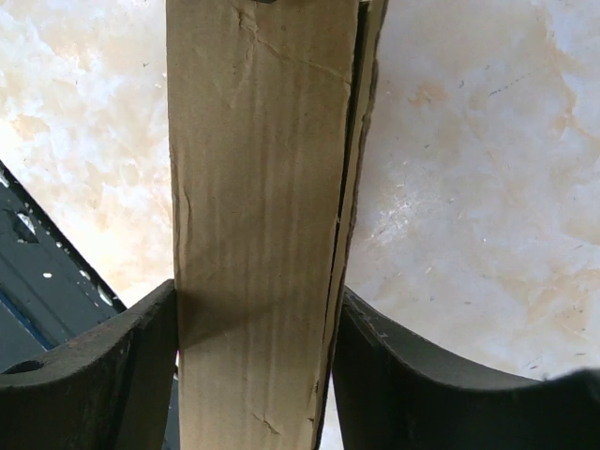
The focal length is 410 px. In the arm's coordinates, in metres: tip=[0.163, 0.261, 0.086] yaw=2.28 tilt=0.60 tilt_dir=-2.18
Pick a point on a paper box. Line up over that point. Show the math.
Paper box: at (262, 142)
Spot straight below the gripper: (254, 283)
Offset right in the picture: about 0.007 m
Offset up in the picture: about 0.053 m
Picture right, in the arm's axes = (cos(yaw), sin(yaw)) = (cos(2.28), sin(2.28)) = (-0.651, 0.759)
Picture up, in the arm's axes = (-sin(yaw), cos(yaw)) = (-0.759, -0.651)
Move = offset right * picture right + offset up * picture up = 0.007 * (-0.651, 0.759) + 0.053 * (-0.759, -0.651) = (-0.045, -0.029) m
New position = tip + move = (0.163, 0.261) + (-0.045, -0.029) = (0.118, 0.232) m
Distance to move = sqrt((-0.045)^2 + (-0.029)^2) = 0.054 m
Lined up before the move (within 0.02 m)? 0.054 >= 0.02, so no
